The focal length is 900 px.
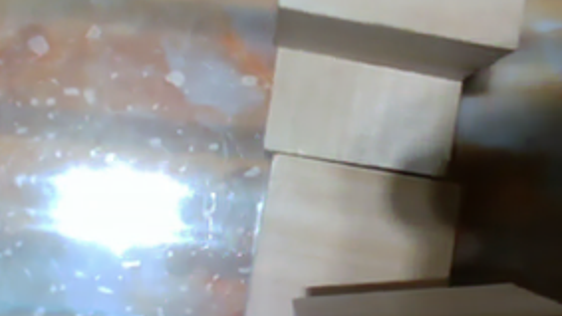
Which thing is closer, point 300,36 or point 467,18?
point 467,18

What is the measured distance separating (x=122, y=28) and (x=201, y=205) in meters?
0.072

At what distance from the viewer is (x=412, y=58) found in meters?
0.257

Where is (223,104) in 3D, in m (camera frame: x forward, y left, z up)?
(0.335, 0.022, 0.020)

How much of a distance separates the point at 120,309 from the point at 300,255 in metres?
0.088

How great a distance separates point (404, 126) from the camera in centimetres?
27.9

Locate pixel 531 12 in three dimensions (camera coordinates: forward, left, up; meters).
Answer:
(0.342, -0.095, 0.055)

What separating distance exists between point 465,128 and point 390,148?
0.070 meters

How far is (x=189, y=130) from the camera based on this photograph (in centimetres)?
33.4

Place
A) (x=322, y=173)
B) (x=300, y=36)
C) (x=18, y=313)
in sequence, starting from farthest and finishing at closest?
(x=18, y=313) → (x=322, y=173) → (x=300, y=36)

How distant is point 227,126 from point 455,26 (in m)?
0.131

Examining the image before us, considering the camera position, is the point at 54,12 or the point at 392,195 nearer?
the point at 392,195

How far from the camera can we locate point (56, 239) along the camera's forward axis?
33.0 cm

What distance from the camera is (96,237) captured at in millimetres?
331

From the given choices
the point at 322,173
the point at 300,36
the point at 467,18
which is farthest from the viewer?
the point at 322,173

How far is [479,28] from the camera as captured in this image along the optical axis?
0.222 m

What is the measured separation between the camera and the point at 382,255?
0.908 feet

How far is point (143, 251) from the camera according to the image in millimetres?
331

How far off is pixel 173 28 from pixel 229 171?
0.057 meters

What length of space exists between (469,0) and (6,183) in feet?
0.619

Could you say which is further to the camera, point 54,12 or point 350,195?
point 54,12

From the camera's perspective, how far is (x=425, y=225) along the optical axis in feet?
0.910

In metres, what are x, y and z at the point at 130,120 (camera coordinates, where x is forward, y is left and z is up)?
(0.333, 0.056, 0.014)
